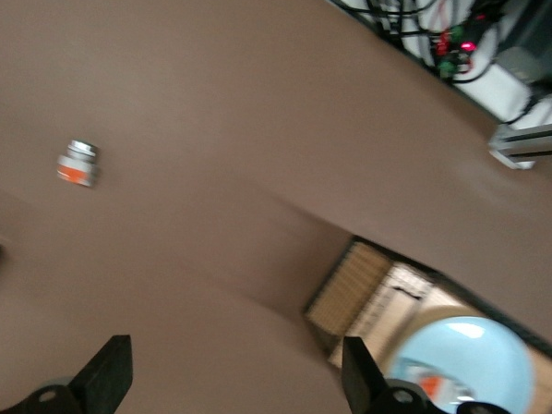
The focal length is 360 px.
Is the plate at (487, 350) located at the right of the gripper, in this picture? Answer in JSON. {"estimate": true}
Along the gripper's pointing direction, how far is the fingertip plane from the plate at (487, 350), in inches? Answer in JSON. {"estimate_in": 10.3}
